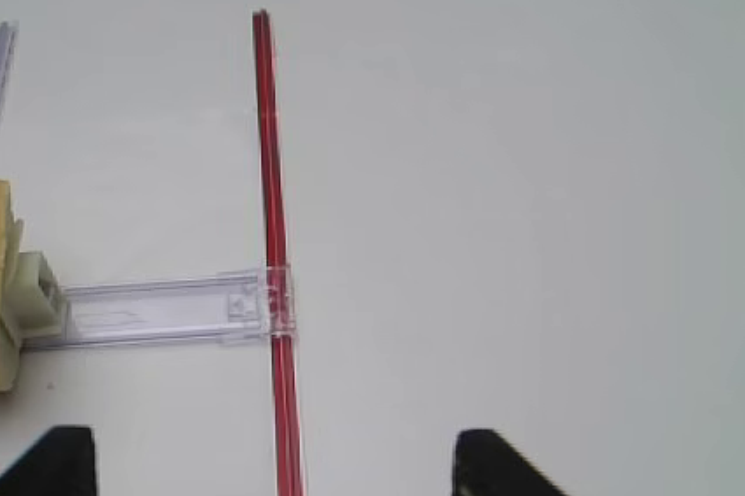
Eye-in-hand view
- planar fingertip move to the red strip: 1 cm right, 14 cm down
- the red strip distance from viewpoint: 36 cm
